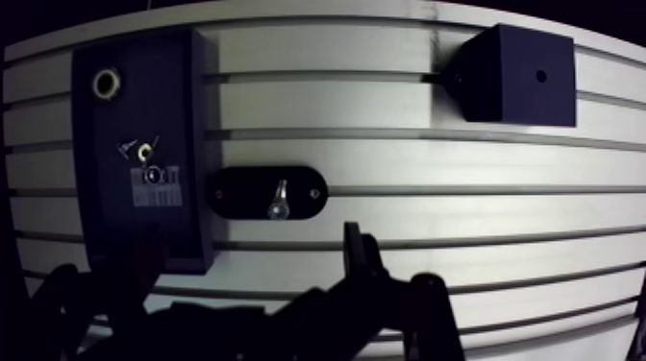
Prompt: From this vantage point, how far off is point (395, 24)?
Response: 30.0 centimetres

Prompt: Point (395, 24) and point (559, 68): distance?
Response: 14.8 centimetres

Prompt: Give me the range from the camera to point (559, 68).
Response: 23.2 centimetres

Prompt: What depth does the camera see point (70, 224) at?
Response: 32.5 centimetres

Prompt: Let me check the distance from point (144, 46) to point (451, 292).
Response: 37.8 centimetres

